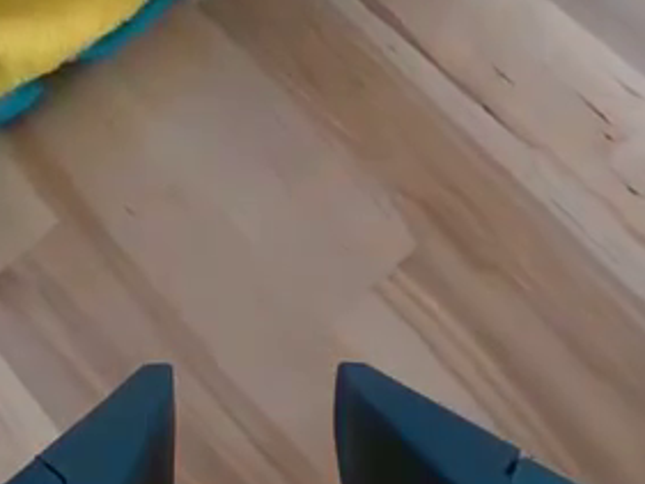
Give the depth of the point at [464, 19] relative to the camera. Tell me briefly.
The point at [464, 19] lies at roughly 0.278 m from the camera.
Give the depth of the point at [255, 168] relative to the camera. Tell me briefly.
The point at [255, 168] lies at roughly 0.257 m from the camera.
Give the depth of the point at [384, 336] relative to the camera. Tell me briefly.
The point at [384, 336] lies at roughly 0.243 m from the camera.
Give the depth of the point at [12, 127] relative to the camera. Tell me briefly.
The point at [12, 127] lies at roughly 0.257 m from the camera.
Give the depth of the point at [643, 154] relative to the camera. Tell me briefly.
The point at [643, 154] lies at roughly 0.266 m from the camera.
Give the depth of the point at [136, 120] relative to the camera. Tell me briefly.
The point at [136, 120] lies at roughly 0.260 m from the camera.
